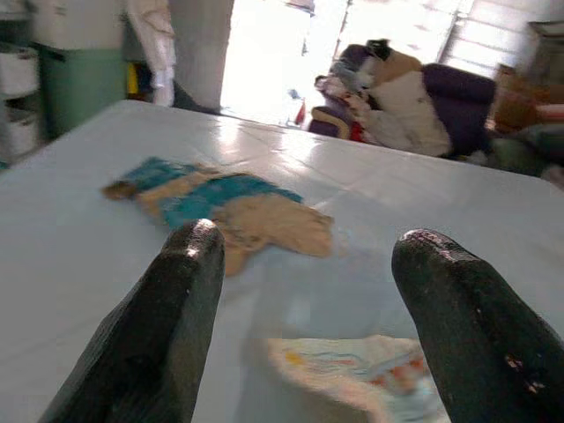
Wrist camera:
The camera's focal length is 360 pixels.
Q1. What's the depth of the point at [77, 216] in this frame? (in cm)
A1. 27.3 centimetres

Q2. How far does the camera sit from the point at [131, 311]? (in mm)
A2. 63 millimetres

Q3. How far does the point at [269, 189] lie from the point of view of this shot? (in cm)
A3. 29.8 centimetres

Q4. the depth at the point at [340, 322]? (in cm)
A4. 24.0 centimetres

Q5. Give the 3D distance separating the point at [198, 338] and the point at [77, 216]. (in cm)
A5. 24.6 centimetres

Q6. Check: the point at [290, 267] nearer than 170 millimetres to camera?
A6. Nope

